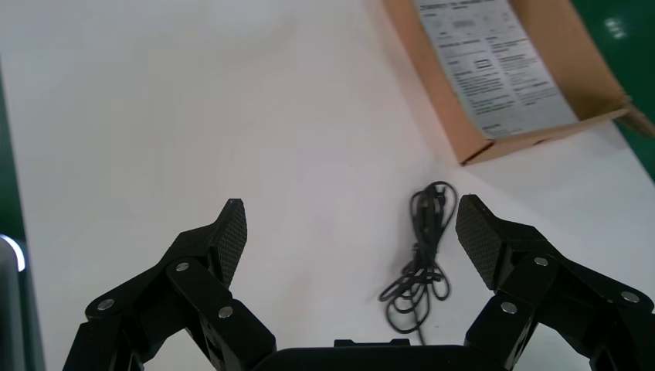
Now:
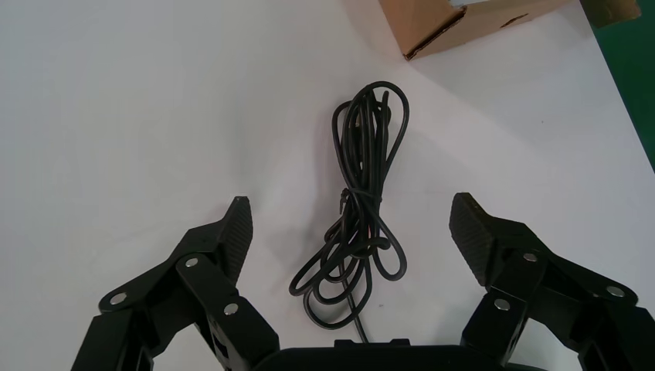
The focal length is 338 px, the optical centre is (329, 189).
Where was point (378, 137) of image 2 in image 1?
[437, 213]
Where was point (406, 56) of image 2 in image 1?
[461, 163]
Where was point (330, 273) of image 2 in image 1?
[403, 294]
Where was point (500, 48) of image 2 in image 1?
[537, 157]
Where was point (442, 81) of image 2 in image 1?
[488, 180]
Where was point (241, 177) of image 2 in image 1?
[355, 230]
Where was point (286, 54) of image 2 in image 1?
[385, 163]
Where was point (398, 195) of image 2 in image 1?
[452, 253]
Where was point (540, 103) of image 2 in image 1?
[574, 198]
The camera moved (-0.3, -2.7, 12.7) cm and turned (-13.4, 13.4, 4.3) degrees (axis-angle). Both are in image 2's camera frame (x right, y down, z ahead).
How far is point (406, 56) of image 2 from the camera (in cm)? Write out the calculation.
Same point in image 1: (461, 163)
Lens distortion: small
With the camera's turn undone = (461, 163) rotated by (13.4, -13.4, -4.3) degrees = (375, 77)
Disparity in x = 375 - 406 = -31 px
Pixels from centre = 375 - 329 = 46 px
Depth = (focal length * move right - pixels from centre * move ahead) / disparity = (338 * (-0.3) - 46 * 12.7) / (-31) = (-101.4 - 584.2) / (-31) = -685.6 / (-31) = 22.1 cm
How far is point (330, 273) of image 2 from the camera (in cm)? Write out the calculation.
Same point in image 1: (403, 294)
Lens distortion: small
With the camera's turn undone = (403, 294) rotated by (13.4, -13.4, -4.3) degrees = (325, 208)
Disparity in y = 208 - 273 = -65 px
Pixels from centre = 208 - 189 = 19 px
Depth = (focal length * move down - pixels from centre * move ahead) / disparity = (338 * (-2.7) - 19 * 12.7) / (-65) = (-912.6 - 241.3) / (-65) = -1153.9 / (-65) = 17.8 cm
